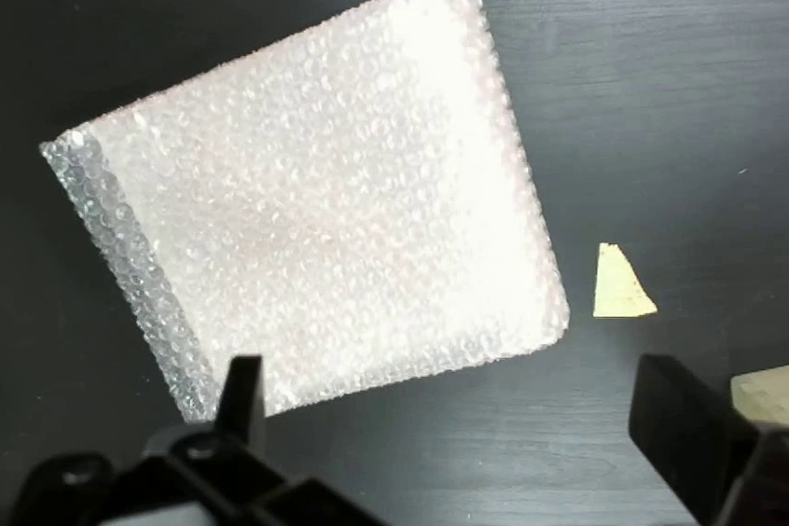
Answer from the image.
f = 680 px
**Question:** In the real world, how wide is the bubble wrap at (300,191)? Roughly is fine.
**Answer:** 265 mm

